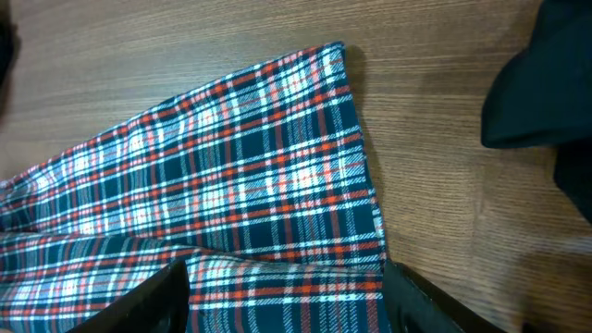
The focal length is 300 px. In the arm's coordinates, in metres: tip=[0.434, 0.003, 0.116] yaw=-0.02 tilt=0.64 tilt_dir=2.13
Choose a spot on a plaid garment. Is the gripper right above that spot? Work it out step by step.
Plaid garment: pixel (227, 174)
Going straight down, the gripper lands at: (359, 232)
Error right in the image ≈ -0.113 m
Error up in the image ≈ 0.042 m
Image right, in the arm's axes = (cos(yaw), sin(yaw)) = (cos(-0.02), sin(-0.02)) = (1.000, -0.020)
Image up, in the arm's axes = (-sin(yaw), cos(yaw)) = (0.020, 1.000)
Move = error right × image right + error up × image up = -0.113 × (1.000, -0.020) + 0.042 × (0.020, 1.000) = (-0.112, 0.044) m
New position = tip + move = (0.434, 0.003) + (-0.112, 0.044) = (0.322, 0.047) m
Distance to move = √((-0.112)² + 0.044²) = 0.120 m
Lined up (within 0.02 m)? 0.120 ≥ 0.02, so no
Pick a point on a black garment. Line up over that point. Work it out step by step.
Black garment: pixel (537, 107)
Going straight down, the gripper lands at: (359, 232)
Error right in the image ≈ 0.084 m
Error up in the image ≈ 0.061 m
Image right, in the arm's axes = (cos(yaw), sin(yaw)) = (cos(-0.02), sin(-0.02)) = (1.000, -0.020)
Image up, in the arm's axes = (-sin(yaw), cos(yaw)) = (0.020, 1.000)
Move = error right × image right + error up × image up = 0.084 × (1.000, -0.020) + 0.061 × (0.020, 1.000) = (0.085, 0.059) m
New position = tip + move = (0.434, 0.003) + (0.085, 0.059) = (0.519, 0.062) m
Distance to move = √(0.085² + 0.059²) = 0.103 m
Already lined up (within 0.02 m)? 0.103 ≥ 0.02, so no
